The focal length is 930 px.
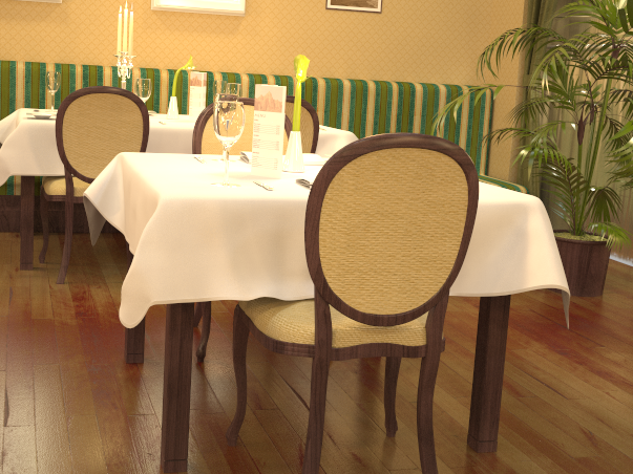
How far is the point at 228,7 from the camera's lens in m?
6.47

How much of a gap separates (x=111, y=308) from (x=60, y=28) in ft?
9.53

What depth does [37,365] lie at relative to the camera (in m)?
3.26

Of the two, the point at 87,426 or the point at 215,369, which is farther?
the point at 215,369

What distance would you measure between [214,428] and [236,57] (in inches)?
167

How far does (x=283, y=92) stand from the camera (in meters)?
2.72

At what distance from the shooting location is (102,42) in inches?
249

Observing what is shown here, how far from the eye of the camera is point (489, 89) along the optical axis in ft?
23.3

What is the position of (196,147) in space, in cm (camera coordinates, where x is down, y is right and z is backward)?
(-36, -48, -370)

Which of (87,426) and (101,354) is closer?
(87,426)

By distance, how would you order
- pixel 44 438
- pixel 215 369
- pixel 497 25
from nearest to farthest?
1. pixel 44 438
2. pixel 215 369
3. pixel 497 25

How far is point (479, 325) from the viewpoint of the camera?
2756 mm

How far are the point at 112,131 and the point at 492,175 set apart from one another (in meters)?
3.62

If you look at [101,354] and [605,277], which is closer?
[101,354]

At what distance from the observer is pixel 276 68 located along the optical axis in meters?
6.73

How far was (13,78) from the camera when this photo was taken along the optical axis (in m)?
6.01

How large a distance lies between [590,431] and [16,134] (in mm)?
2956

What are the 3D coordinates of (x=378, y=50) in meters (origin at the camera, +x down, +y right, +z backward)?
(-1.39, 0.46, -6.94)

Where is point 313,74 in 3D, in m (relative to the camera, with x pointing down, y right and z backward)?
(-1.19, -0.02, -6.82)

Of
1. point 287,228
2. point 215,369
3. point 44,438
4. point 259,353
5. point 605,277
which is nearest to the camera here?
point 287,228

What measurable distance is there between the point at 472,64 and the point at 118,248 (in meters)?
3.30

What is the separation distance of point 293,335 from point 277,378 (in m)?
1.03

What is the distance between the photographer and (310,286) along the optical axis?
7.99 ft
